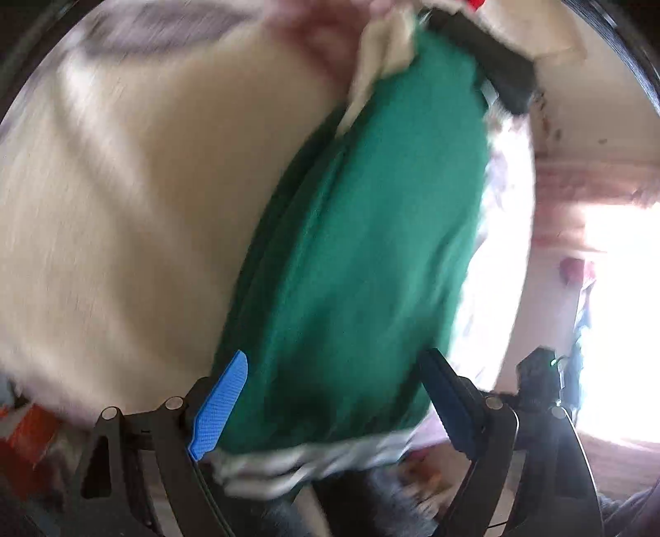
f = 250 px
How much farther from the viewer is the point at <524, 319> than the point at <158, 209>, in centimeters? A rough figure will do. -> Approximately 95 cm.
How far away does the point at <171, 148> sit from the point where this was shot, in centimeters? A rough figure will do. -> Approximately 16 cm.
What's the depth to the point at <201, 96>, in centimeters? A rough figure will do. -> Approximately 16 cm.
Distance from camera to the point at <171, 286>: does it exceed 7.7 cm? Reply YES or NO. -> YES.
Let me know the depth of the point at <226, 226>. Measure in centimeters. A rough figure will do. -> Approximately 19 cm.
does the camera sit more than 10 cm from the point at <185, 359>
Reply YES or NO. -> YES.
